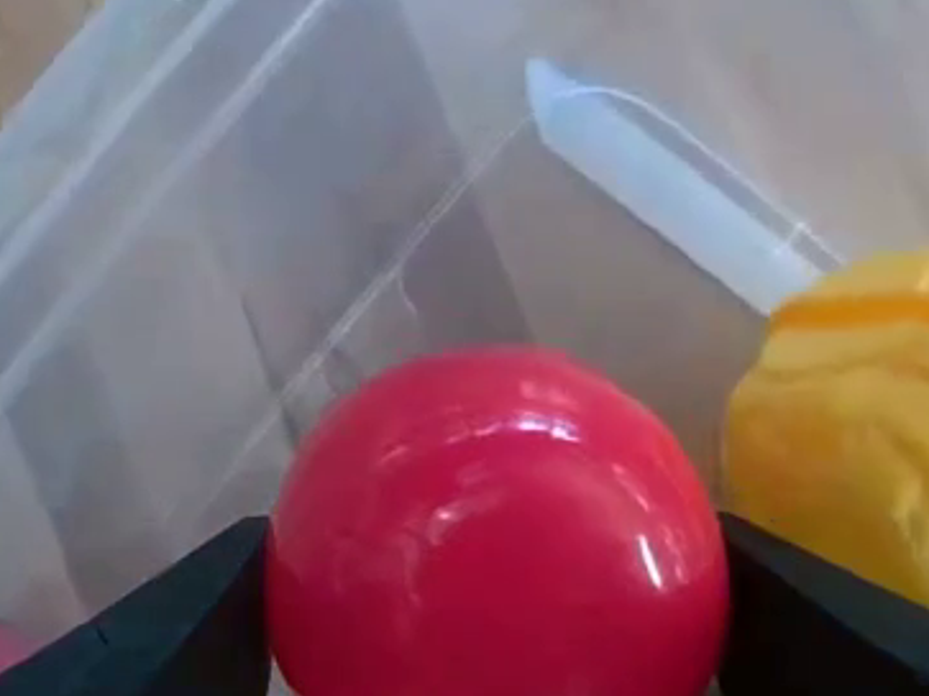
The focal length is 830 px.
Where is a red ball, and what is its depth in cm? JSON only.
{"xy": [495, 564], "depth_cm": 8.1}
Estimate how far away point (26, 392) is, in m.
0.140
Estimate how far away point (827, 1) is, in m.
0.140
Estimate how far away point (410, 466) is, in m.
0.084
